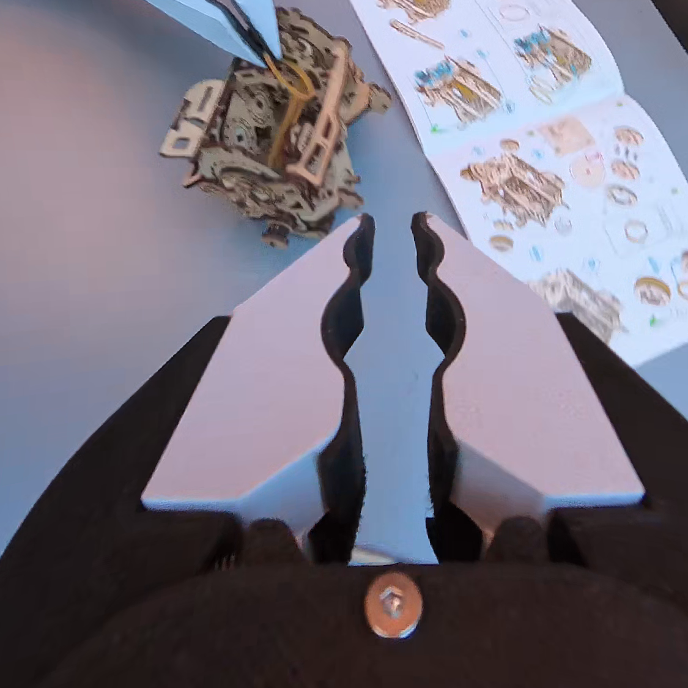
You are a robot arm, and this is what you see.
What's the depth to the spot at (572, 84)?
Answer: Depth: 0.268 meters.
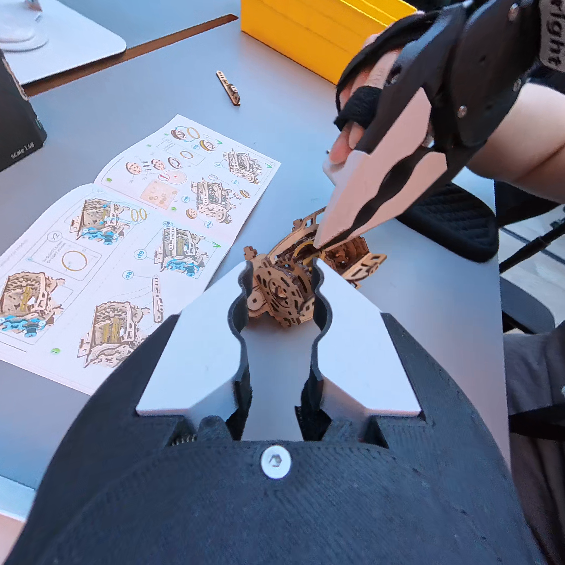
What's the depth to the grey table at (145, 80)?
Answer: Depth: 0.337 meters.
